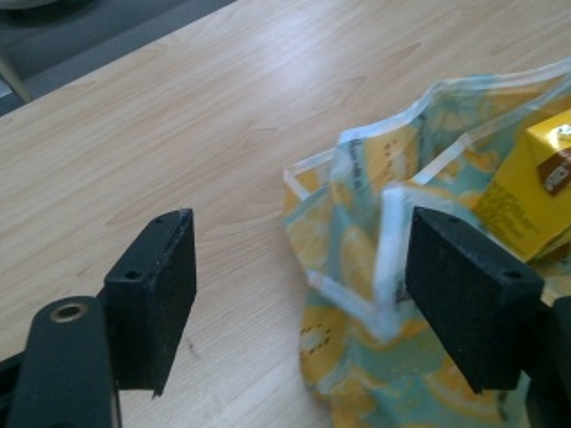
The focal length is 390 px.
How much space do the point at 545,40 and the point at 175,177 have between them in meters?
0.356

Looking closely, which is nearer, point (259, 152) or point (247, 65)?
point (259, 152)

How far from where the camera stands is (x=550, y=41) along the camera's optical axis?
0.367 m

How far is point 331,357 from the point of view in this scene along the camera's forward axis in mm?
220

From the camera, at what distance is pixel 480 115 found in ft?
0.770

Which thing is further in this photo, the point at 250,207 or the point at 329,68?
the point at 329,68

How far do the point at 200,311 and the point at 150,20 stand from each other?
4.862ft

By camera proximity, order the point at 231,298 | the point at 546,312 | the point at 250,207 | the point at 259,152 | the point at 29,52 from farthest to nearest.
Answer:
the point at 29,52 > the point at 259,152 > the point at 250,207 > the point at 231,298 > the point at 546,312

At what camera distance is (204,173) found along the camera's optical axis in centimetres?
30.8

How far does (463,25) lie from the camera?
38.6cm

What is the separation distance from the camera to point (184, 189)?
0.300 metres

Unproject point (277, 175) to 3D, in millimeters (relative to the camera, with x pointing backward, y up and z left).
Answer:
(-304, 30, 7)

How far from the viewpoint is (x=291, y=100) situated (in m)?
0.345

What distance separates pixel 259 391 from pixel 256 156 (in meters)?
0.176

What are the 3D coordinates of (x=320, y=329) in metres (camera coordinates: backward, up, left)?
(-0.229, -0.068, -0.020)

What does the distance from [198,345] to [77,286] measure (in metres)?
0.100

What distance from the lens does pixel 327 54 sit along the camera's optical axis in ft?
1.232
